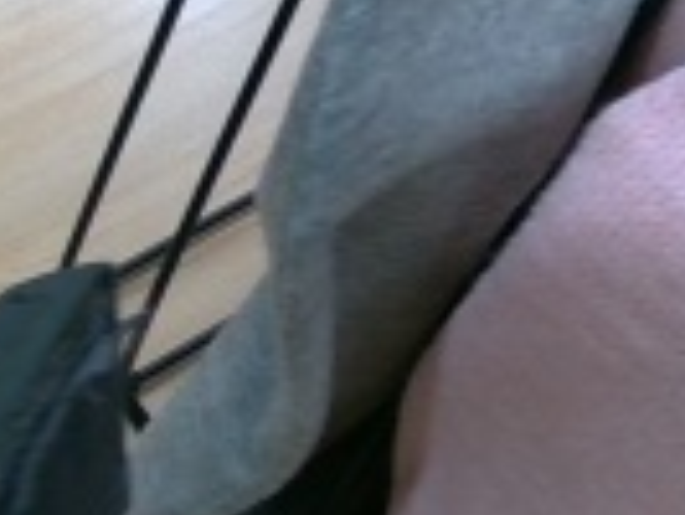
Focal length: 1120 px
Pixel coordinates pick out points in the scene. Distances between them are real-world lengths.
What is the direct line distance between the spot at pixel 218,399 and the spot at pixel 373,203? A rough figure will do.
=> 5 centimetres
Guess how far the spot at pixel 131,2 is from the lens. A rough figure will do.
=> 36 centimetres
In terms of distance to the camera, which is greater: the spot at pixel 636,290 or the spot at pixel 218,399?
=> the spot at pixel 218,399
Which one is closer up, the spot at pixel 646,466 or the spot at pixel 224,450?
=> the spot at pixel 646,466
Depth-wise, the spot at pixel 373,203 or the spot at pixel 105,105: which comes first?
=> the spot at pixel 373,203
